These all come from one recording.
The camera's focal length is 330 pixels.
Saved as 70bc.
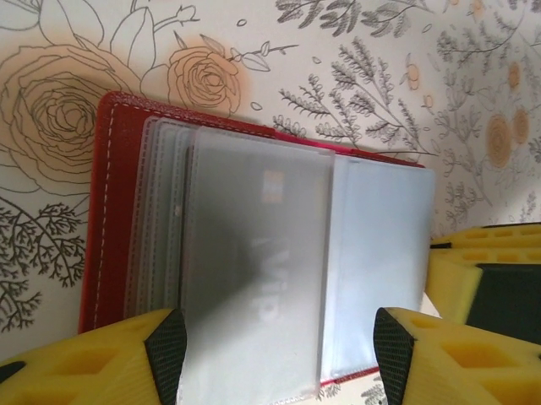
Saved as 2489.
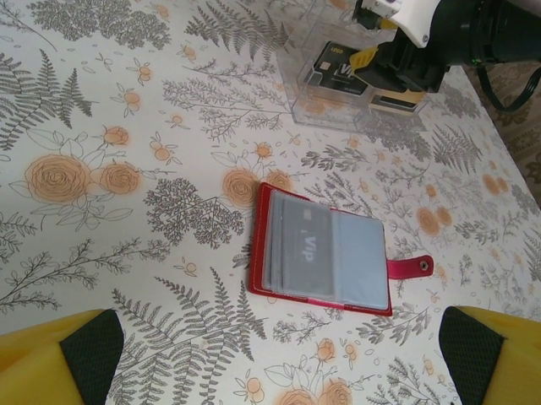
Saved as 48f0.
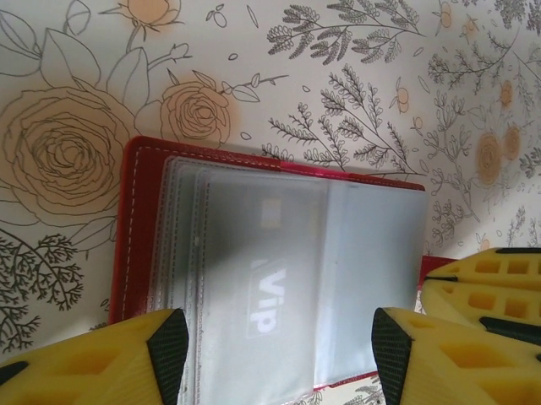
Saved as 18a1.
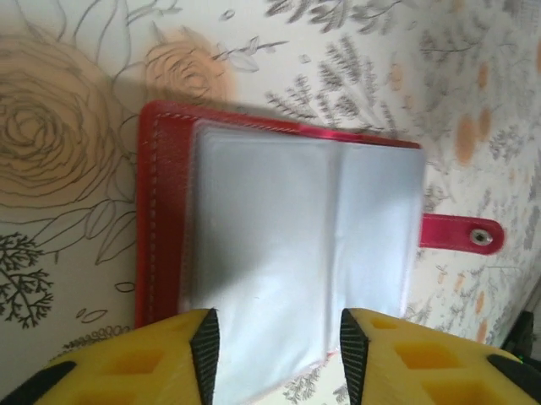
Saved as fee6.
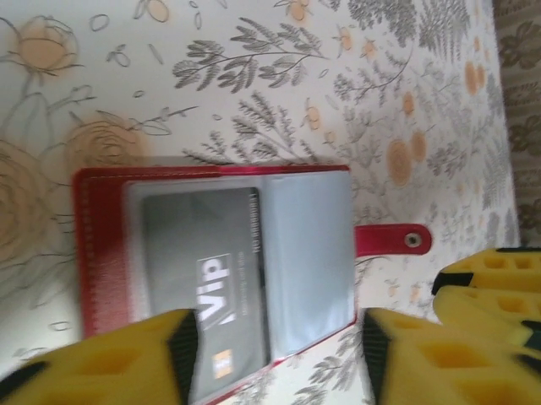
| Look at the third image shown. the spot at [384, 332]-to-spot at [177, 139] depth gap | 3.0 cm |
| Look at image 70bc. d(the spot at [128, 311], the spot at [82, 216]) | 3.0 cm |
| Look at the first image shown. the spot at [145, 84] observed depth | 10.1 cm |
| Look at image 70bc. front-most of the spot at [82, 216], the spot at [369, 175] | the spot at [82, 216] |
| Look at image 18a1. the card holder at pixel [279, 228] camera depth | 11.4 cm |
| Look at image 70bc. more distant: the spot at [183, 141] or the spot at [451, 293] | the spot at [451, 293] |
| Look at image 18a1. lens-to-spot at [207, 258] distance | 9.8 cm |
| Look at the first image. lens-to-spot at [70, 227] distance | 9.1 cm |
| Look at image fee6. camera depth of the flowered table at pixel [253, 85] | 16.8 cm |
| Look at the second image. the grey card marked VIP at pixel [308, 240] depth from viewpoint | 31.0 cm |
